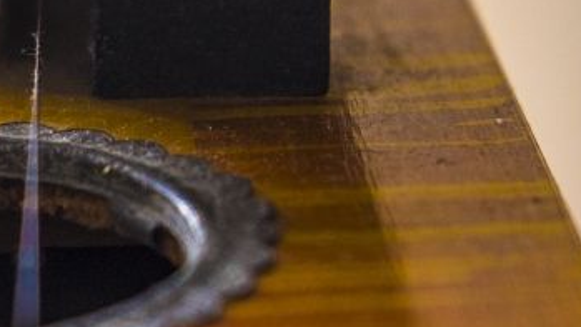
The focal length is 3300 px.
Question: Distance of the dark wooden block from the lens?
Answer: 362 millimetres

